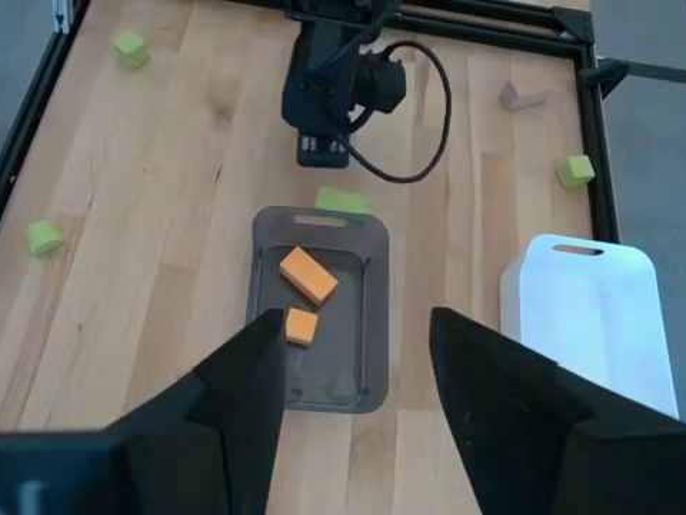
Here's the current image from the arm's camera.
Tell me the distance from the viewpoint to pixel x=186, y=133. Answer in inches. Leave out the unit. 22.9
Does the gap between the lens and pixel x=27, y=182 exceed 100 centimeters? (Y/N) N.
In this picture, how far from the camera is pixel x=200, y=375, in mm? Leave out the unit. 71
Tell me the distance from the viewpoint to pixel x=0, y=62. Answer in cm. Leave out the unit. 150.8
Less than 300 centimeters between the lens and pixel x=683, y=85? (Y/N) Y.
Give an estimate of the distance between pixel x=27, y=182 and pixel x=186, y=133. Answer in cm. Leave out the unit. 19.6
